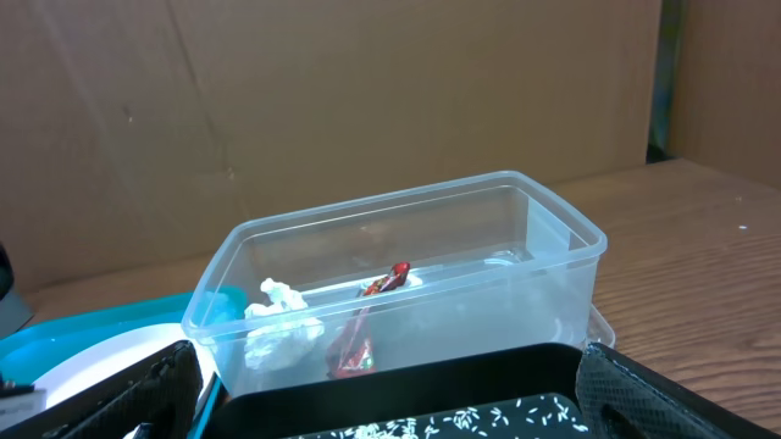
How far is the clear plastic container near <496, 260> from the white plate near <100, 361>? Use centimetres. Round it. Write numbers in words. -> forty-four centimetres
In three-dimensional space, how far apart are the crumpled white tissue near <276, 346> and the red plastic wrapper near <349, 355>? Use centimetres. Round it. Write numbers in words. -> five centimetres
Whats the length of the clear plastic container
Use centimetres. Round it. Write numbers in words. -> thirty centimetres
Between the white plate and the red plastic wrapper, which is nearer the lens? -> the red plastic wrapper
